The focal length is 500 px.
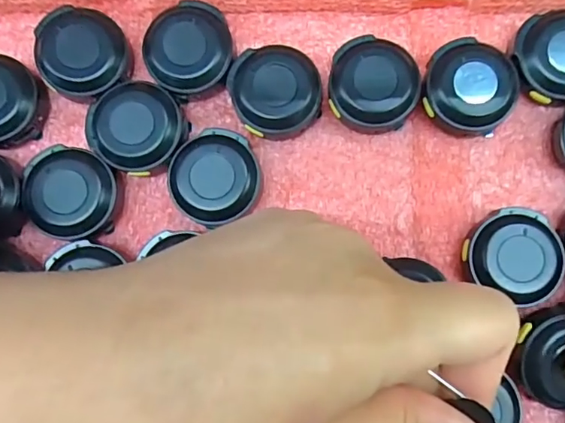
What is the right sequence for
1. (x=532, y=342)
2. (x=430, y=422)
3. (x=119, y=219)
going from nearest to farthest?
1. (x=430, y=422)
2. (x=532, y=342)
3. (x=119, y=219)

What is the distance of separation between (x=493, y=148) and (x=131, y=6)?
132 mm

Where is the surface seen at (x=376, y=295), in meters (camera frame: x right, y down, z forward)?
(0.018, 0.016, 0.095)

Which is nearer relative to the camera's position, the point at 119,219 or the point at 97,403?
the point at 97,403

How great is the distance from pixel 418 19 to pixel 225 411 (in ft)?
0.47

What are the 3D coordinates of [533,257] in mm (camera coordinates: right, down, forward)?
(77, 14, 149)

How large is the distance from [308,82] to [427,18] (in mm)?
49

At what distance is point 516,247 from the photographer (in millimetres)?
150

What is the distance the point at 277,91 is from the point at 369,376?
0.10 metres

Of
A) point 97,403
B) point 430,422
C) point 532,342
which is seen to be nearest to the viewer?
point 97,403

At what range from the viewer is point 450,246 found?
16.3 centimetres

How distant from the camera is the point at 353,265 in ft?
0.33

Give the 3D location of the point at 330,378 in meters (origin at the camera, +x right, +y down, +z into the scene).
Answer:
(0.009, 0.030, 0.088)

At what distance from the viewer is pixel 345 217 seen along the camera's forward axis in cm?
16.7

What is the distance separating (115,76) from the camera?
164mm

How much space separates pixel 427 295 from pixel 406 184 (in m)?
0.07

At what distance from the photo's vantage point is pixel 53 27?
16.4 cm

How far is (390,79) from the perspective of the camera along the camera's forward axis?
0.16m

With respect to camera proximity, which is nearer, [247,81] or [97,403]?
[97,403]

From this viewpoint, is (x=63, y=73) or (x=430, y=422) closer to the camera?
(x=430, y=422)

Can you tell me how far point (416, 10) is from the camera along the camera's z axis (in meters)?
0.17

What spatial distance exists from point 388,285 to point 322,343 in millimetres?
18

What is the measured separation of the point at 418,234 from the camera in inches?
6.46
